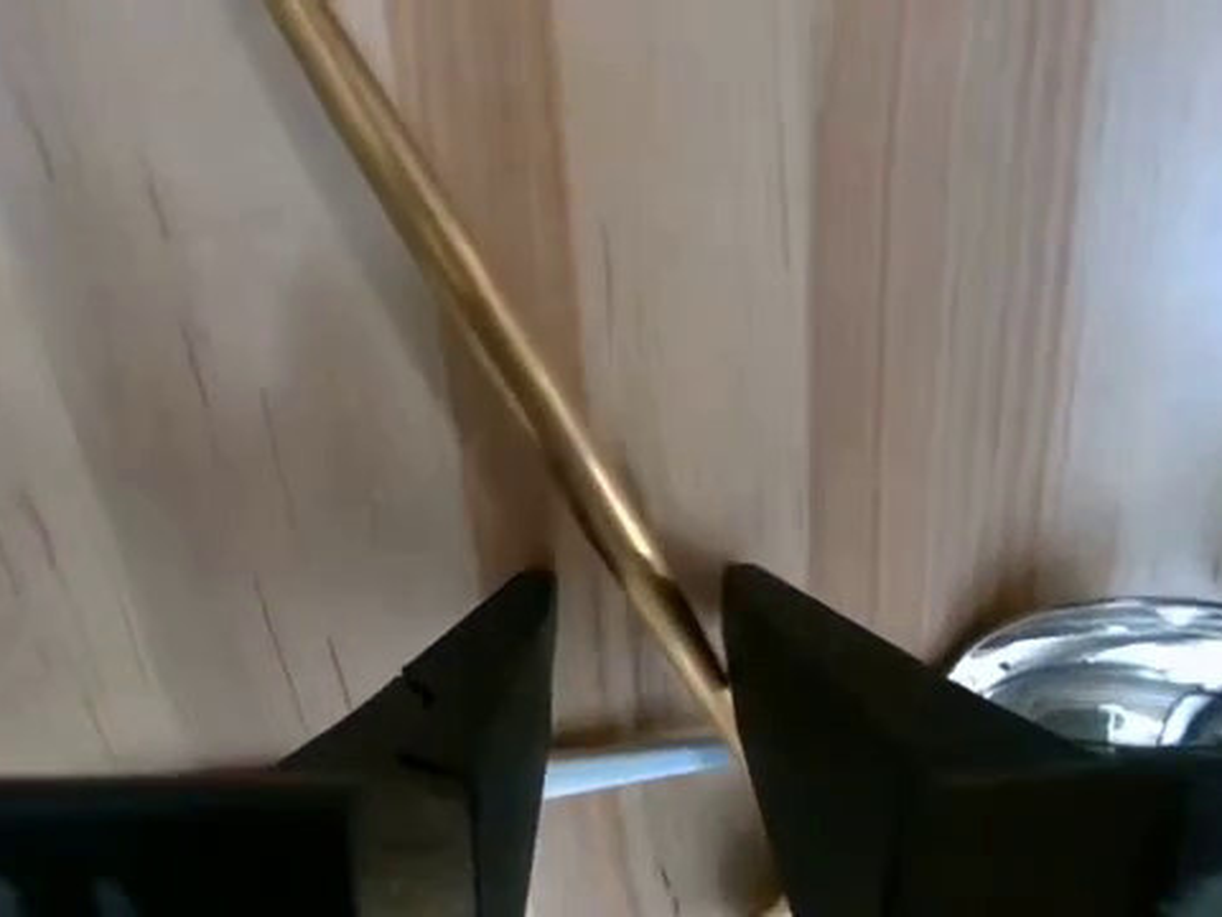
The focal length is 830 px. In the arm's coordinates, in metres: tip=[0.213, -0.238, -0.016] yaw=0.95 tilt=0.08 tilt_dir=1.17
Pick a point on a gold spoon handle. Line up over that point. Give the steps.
Gold spoon handle: at (469, 332)
Where the gripper would land: (640, 601)
Gap right in the picture ≈ -0.021 m
Gap up in the picture ≈ 0.036 m
Picture right, in the arm's axes = (cos(yaw), sin(yaw)) = (cos(0.95), sin(0.95)) = (0.582, 0.813)
Picture up, in the arm's axes = (-sin(yaw), cos(yaw)) = (-0.813, 0.582)
Move = gap right × picture right + gap up × picture up = -0.021 × (0.582, 0.813) + 0.036 × (-0.813, 0.582) = (-0.041, 0.004) m
Goal = tip + move = (0.213, -0.238) + (-0.041, 0.004) = (0.172, -0.234) m
Length of the move = √((-0.041)² + 0.004²) = 0.041 m
Already lined up (within 0.02 m)? 0.041 ≥ 0.02, so no
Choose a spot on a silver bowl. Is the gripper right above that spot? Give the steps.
Silver bowl: at (1118, 668)
Where the gripper would land: (640, 601)
Gap right in the picture ≈ 0.059 m
Gap up in the picture ≈ -0.006 m
Picture right, in the arm's axes = (cos(yaw), sin(yaw)) = (cos(0.95), sin(0.95)) = (0.582, 0.813)
Picture up, in the arm's axes = (-sin(yaw), cos(yaw)) = (-0.813, 0.582)
Move = gap right × picture right + gap up × picture up = 0.059 × (0.582, 0.813) + (-0.006) × (-0.813, 0.582) = (0.039, 0.044) m
Goal = tip + move = (0.213, -0.238) + (0.039, 0.044) = (0.252, -0.194) m
Length of the move = √(0.039² + 0.044²) = 0.059 m
Lined up (within 0.02 m)? 0.059 ≥ 0.02, so no
